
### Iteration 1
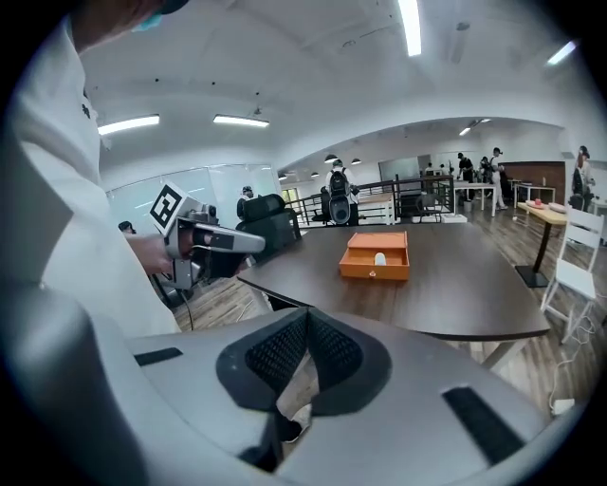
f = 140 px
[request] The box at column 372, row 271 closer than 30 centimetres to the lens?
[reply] No.
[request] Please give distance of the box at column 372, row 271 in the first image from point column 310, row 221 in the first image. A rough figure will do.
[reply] Approximately 389 centimetres.
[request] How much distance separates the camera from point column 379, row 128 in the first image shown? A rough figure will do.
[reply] Approximately 247 centimetres.

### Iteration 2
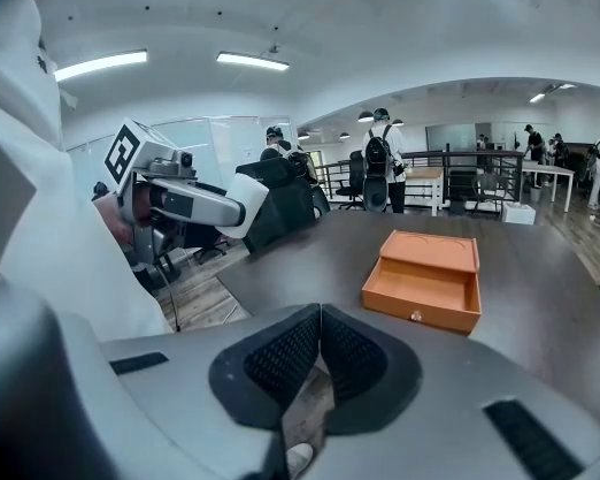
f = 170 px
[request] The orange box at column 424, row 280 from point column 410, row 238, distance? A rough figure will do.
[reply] Approximately 13 centimetres.
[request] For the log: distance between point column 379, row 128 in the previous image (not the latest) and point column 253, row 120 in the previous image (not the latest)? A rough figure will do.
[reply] Approximately 269 centimetres.
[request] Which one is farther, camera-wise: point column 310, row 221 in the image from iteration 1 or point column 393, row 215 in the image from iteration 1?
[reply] Point column 310, row 221 in the image from iteration 1.
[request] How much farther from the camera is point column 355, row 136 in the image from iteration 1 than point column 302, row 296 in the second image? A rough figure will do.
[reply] 239 centimetres.
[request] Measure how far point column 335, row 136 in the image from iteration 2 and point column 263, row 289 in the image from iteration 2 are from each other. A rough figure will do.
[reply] Approximately 518 centimetres.
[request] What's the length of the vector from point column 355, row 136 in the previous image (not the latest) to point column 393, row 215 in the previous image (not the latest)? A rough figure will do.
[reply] Approximately 208 centimetres.
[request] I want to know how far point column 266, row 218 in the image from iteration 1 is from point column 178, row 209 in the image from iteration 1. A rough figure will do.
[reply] Approximately 98 centimetres.
